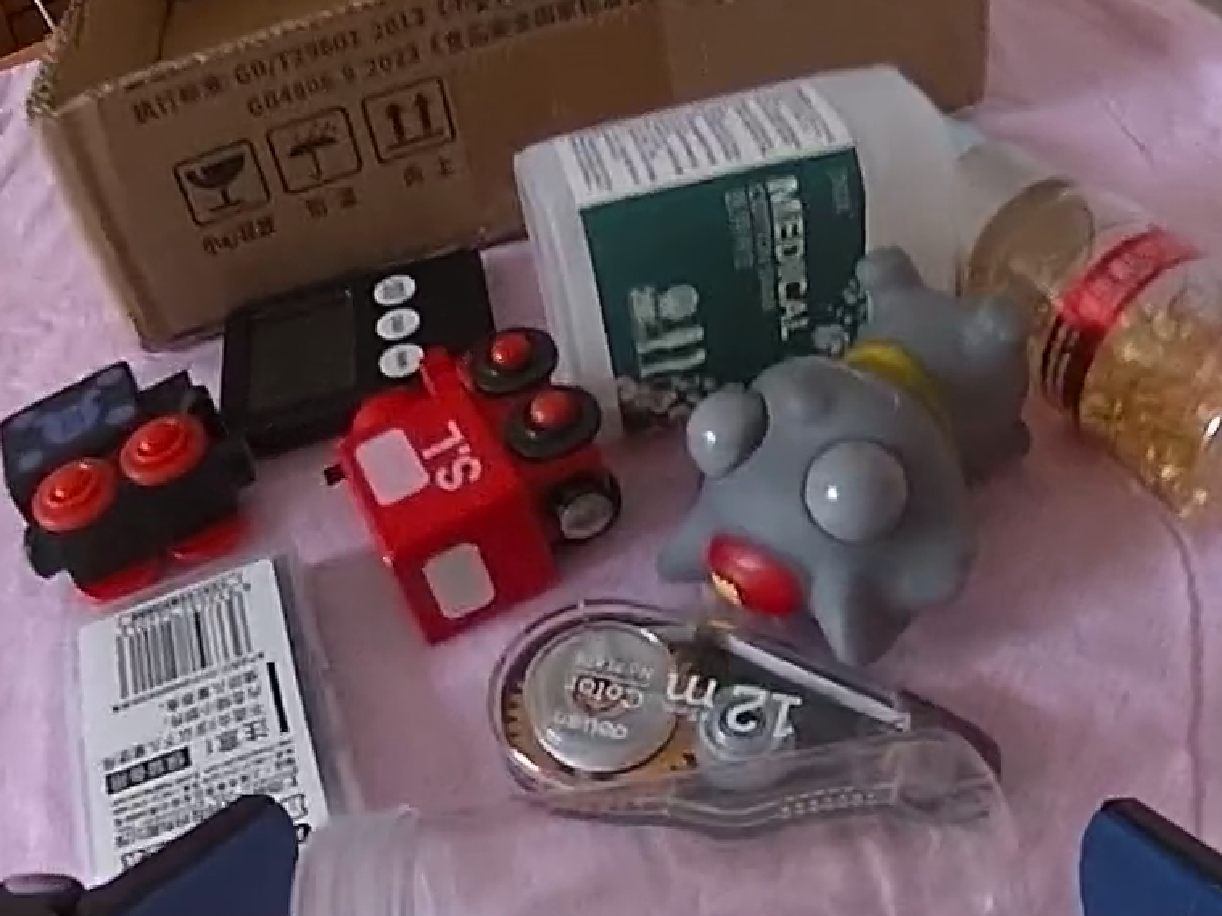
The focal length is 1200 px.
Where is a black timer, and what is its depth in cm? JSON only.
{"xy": [306, 354], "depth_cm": 27.7}
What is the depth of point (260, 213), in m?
0.276
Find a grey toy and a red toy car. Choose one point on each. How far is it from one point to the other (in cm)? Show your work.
Grey toy: at (834, 470), depth ~ 19.7 cm
Red toy car: at (477, 470), depth ~ 21.7 cm
Difference in the image plane ~ 6.3 cm
Depth difference = 21.7 - 19.7 = 2.0 cm
Distance = sqrt(difference in the image plane**2 + depth difference**2) = sqrt(6.3**2 + 2.0**2) = 6.6 cm
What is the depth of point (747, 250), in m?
0.225
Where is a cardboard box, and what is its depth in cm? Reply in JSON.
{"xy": [306, 57], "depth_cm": 25.2}
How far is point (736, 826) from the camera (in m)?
0.195
